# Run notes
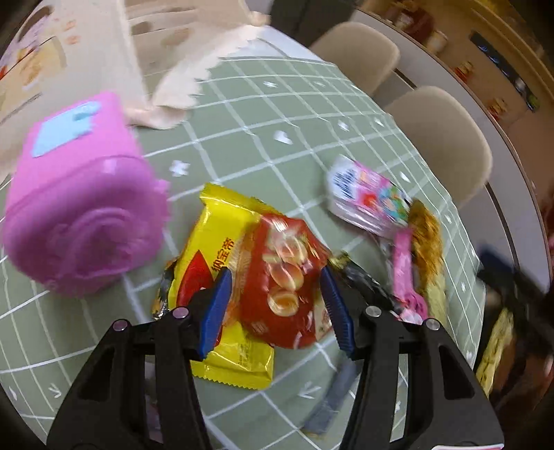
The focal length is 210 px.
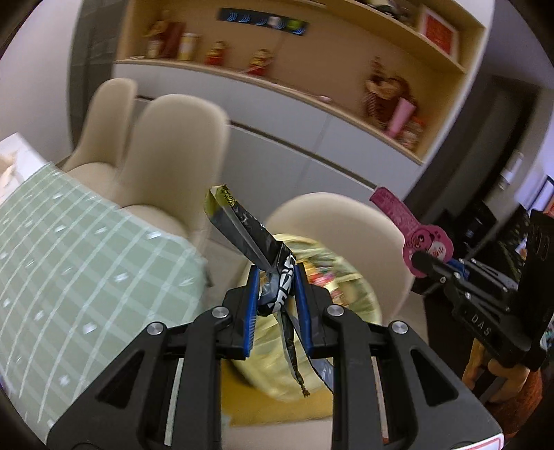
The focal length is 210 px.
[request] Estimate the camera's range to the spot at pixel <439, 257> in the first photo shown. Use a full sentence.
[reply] The z-distance from the camera to the spot at pixel <439, 257> in the first photo shown is 0.141 meters.
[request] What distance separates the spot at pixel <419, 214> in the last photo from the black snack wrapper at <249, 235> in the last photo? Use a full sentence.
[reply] The direct distance between the spot at pixel <419, 214> in the last photo and the black snack wrapper at <249, 235> in the last photo works out to 2.904 meters.
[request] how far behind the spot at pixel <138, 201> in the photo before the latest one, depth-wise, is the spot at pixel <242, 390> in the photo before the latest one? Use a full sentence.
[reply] Compared with the spot at pixel <138, 201> in the photo before the latest one, the spot at pixel <242, 390> in the photo before the latest one is farther from the lens by 0.028 meters.
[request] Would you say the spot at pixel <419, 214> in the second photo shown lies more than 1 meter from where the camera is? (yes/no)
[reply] Yes.
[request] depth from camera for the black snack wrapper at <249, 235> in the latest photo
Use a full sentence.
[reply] The black snack wrapper at <249, 235> in the latest photo appears at a camera distance of 0.108 meters.
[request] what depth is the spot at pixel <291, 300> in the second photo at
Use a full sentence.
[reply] Relative to the camera, the spot at pixel <291, 300> in the second photo sits at a depth of 0.106 meters.
